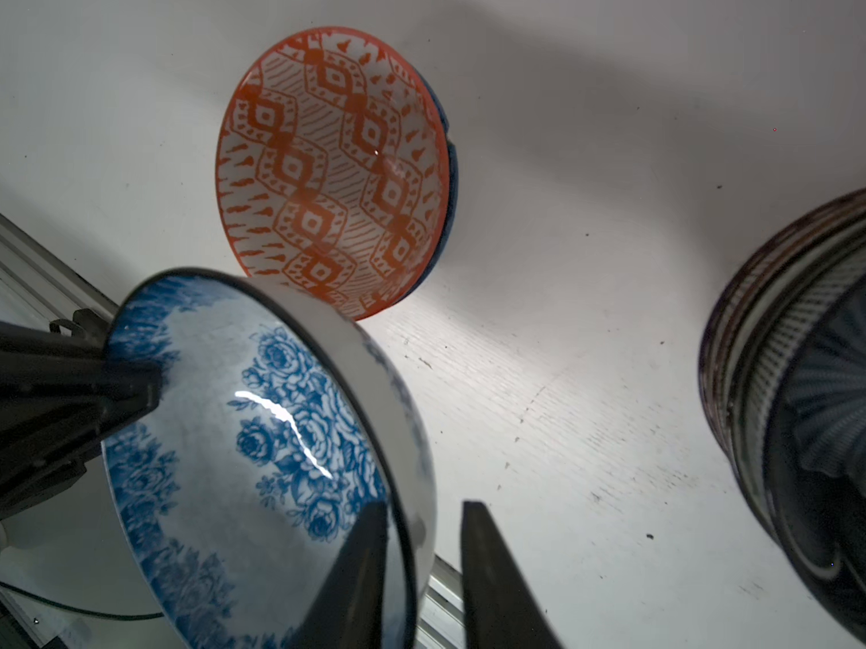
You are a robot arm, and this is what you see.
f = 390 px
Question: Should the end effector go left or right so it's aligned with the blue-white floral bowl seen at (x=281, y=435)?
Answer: left

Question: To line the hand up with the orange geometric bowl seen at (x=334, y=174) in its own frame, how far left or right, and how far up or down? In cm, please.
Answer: 5 cm left, then 5 cm up

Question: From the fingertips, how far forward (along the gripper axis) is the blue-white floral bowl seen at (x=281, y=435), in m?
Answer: around 0.04 m

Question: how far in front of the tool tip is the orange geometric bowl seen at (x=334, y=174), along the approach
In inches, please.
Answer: around 6 in

